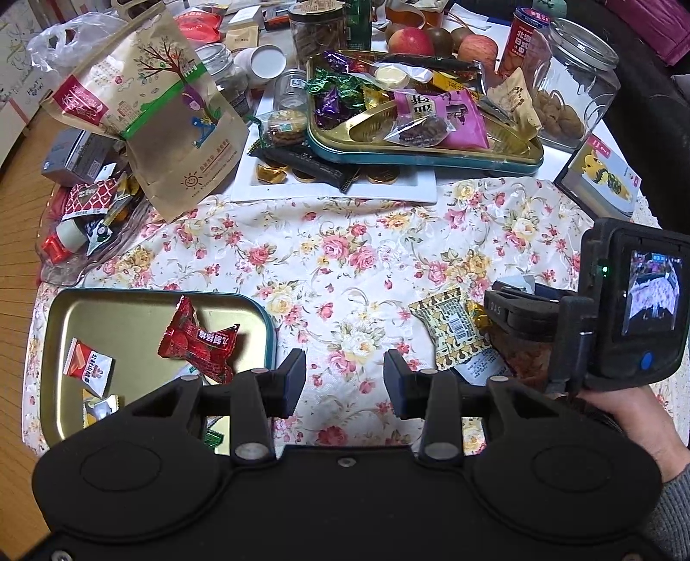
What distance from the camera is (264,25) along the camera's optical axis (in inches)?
17.51

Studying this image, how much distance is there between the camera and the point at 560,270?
0.30 m

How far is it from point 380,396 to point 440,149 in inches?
9.87

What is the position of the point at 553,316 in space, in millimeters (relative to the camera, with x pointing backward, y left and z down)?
(-161, -120, 21)

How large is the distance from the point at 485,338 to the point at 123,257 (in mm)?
387

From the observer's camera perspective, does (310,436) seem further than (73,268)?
No

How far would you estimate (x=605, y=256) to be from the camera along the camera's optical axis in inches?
4.84

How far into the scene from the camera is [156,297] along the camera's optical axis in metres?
0.29

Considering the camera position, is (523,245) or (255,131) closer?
(523,245)

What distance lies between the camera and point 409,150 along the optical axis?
0.31 meters

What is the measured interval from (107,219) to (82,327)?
136mm

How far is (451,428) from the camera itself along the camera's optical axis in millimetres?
68

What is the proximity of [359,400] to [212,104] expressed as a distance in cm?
35.7

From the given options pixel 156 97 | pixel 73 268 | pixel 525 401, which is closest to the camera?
pixel 525 401

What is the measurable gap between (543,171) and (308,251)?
32.9 cm

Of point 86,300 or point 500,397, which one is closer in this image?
point 500,397

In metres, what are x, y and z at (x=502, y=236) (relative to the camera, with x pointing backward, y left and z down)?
(-0.320, -0.167, -0.049)

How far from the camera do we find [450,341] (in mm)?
268

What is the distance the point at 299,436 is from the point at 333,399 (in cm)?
4.6

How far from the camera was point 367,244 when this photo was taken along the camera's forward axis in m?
0.32

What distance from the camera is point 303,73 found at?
1.171 ft

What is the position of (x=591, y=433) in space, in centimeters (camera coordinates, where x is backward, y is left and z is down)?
(-5.4, -5.8, 3.6)

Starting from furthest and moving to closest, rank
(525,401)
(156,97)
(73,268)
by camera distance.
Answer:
(73,268)
(156,97)
(525,401)
